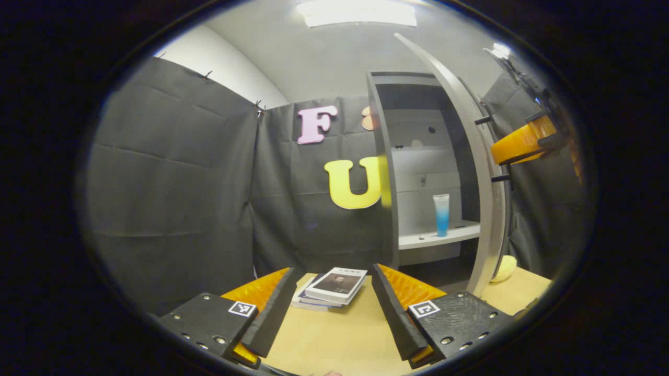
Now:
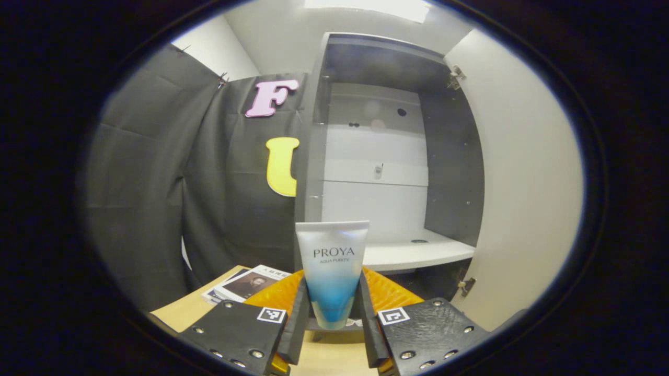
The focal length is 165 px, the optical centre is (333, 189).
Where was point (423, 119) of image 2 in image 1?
[448, 133]
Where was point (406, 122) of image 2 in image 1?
[436, 138]
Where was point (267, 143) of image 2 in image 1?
[325, 166]
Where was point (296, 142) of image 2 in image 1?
[350, 163]
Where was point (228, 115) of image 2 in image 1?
[281, 143]
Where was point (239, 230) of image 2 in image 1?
[310, 241]
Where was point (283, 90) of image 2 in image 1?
[325, 116]
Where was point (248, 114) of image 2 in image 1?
[299, 141]
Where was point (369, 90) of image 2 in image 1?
[402, 114]
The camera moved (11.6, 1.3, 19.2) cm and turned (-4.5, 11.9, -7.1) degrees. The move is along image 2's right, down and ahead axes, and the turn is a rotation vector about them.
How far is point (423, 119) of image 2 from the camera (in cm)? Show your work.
In image 1: (448, 133)
Lens distortion: too large to triangulate
Estimated depth ≈ 57.3 cm
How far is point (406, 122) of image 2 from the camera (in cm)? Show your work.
In image 1: (436, 138)
Lens distortion: too large to triangulate
Estimated depth ≈ 58.5 cm
